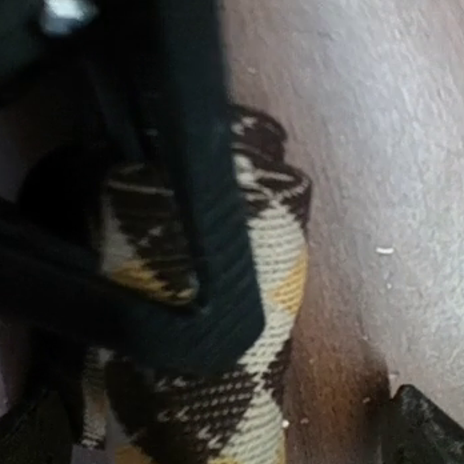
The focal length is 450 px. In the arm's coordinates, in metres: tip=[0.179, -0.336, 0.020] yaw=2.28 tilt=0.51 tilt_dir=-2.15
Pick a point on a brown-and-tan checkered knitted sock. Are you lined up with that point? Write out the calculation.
Brown-and-tan checkered knitted sock: at (176, 431)
Where the gripper would land: (226, 414)
Gap right in the picture: about -0.006 m
Gap up in the picture: about 0.007 m, ignoring height (the point only appears below the landing spot because of the viewpoint)
Picture right, in the arm's axes = (cos(yaw), sin(yaw)) = (cos(2.28), sin(2.28)) = (-0.651, 0.759)
Picture up, in the arm's axes = (-sin(yaw), cos(yaw)) = (-0.759, -0.651)
Move = gap right * picture right + gap up * picture up = -0.006 * (-0.651, 0.759) + 0.007 * (-0.759, -0.651) = (-0.001, -0.009) m
Target = tip + move = (0.179, -0.336) + (-0.001, -0.009) = (0.178, -0.345) m
Length of the move = sqrt((-0.001)^2 + (-0.009)^2) = 0.009 m
Lined up (within 0.02 m)? 0.009 < 0.02, so yes
